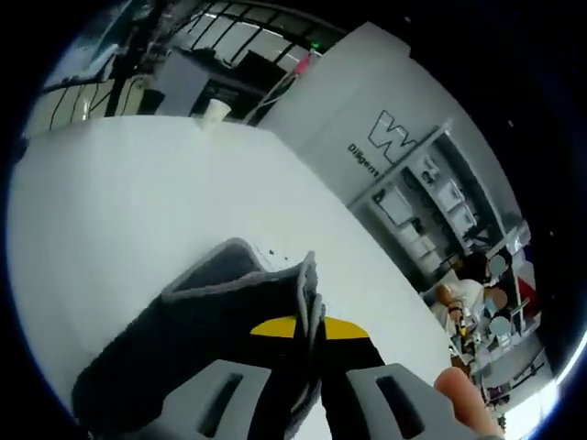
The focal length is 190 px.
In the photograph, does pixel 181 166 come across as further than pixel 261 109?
No

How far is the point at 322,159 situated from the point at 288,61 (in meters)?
1.932

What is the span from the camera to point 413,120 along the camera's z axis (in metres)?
1.889

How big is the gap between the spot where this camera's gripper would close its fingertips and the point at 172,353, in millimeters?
158

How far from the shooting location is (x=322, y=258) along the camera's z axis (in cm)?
45.9

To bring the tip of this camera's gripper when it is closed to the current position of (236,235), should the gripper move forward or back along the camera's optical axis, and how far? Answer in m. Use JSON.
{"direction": "forward", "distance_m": 0.192}

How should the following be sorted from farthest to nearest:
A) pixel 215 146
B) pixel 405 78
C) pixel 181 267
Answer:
pixel 405 78
pixel 215 146
pixel 181 267

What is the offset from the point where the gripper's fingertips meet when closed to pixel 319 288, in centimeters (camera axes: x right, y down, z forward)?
(2.1, 6.6, 25.2)

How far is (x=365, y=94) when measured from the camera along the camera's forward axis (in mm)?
1924

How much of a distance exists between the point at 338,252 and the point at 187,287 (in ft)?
1.409

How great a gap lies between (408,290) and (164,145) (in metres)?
1.064

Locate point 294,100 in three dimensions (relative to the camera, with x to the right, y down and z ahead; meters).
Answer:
(-0.116, -1.649, 2.102)

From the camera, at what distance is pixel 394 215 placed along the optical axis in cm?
206.2

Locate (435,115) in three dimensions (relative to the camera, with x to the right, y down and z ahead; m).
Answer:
(1.687, -1.446, 1.749)

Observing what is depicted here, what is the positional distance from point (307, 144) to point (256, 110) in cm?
82.6

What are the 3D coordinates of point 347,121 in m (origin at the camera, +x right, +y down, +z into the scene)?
(0.547, -1.354, 2.145)

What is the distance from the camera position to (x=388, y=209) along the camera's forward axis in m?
2.062

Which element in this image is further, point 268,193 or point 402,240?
point 402,240

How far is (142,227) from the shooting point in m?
0.195

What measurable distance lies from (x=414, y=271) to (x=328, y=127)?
2.271m

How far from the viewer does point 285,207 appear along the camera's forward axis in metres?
0.497

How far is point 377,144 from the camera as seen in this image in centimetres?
215.9

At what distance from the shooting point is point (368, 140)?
85.73 inches

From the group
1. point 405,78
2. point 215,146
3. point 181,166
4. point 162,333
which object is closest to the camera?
point 162,333

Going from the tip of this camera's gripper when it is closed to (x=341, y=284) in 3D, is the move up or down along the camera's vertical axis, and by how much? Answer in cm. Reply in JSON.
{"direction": "down", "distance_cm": 8.0}

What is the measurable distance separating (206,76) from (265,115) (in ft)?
3.711

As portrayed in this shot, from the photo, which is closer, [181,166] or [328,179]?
[181,166]
